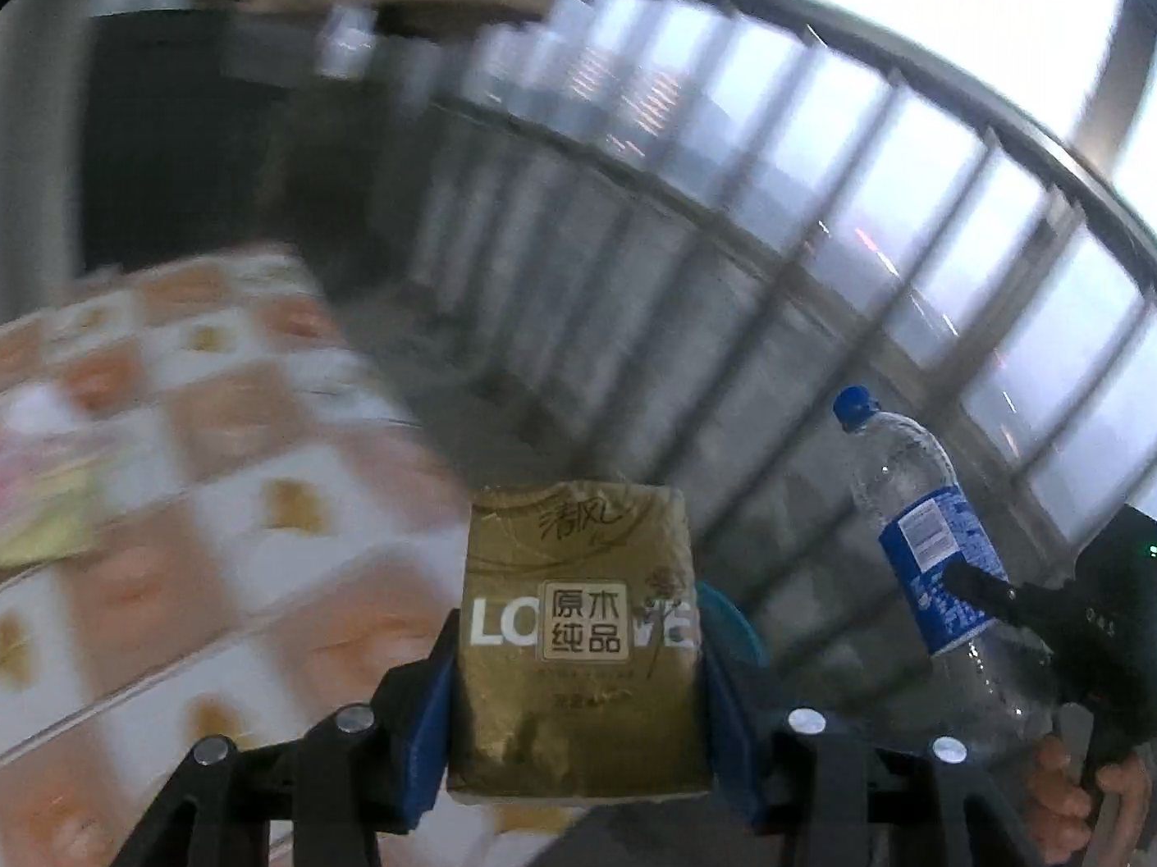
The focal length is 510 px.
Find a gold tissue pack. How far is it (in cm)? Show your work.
Location: (579, 630)
Opposite edges: (459, 642), (699, 642)
Size in the image = 699 - 459 = 240 px
Actual size ≈ 5.3 cm
Distance from the camera = focal length × actual size / size in the image = 510 × 5.3 / 240 = 11.3 cm
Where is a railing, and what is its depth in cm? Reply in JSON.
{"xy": [565, 259], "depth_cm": 96.5}
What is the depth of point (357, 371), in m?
0.38
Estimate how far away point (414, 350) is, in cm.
121.2
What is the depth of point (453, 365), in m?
1.23
